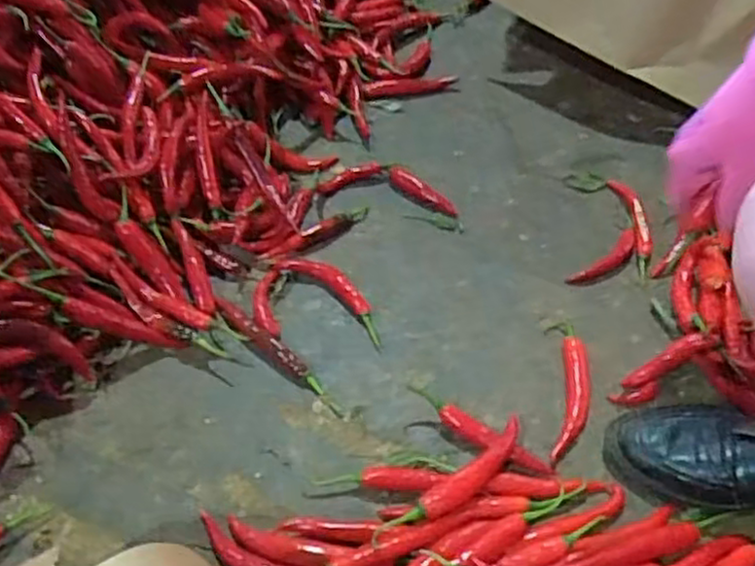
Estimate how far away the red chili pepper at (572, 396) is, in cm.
65.6
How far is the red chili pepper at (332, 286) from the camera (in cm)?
71.8
